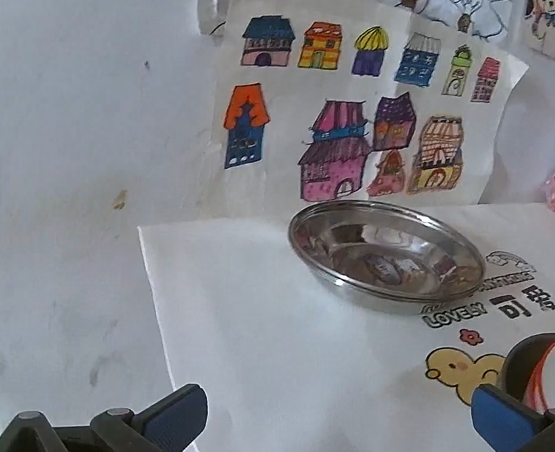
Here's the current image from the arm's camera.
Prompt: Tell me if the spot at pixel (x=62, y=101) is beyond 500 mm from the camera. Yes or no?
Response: no

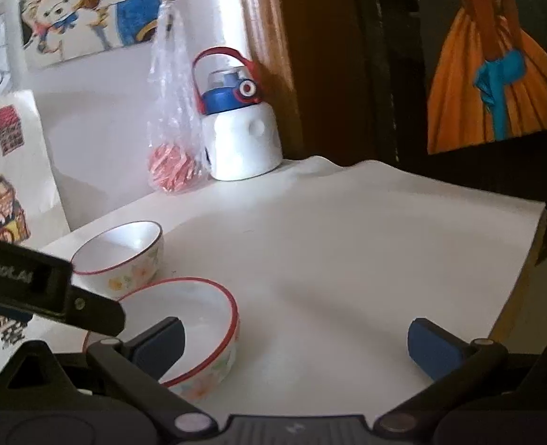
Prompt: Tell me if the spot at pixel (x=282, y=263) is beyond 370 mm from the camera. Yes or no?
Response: no

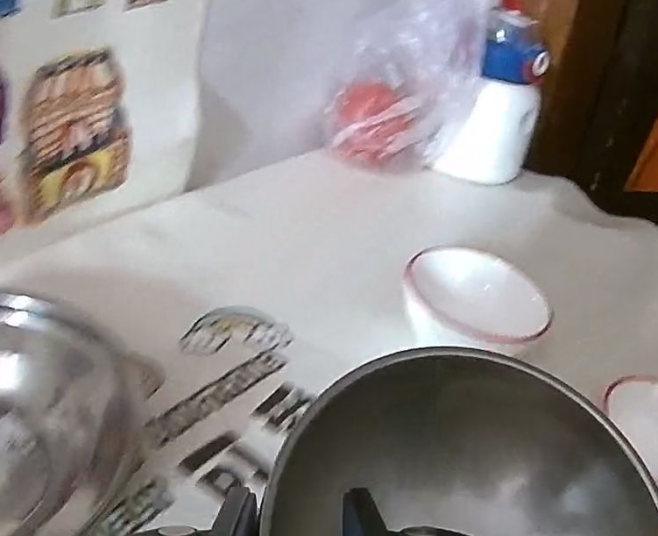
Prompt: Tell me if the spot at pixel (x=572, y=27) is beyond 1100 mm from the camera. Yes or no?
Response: no

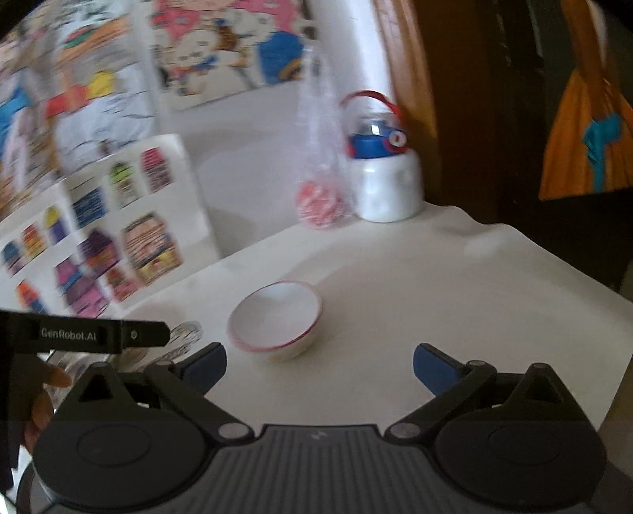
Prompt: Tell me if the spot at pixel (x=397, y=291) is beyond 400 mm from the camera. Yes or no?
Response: no

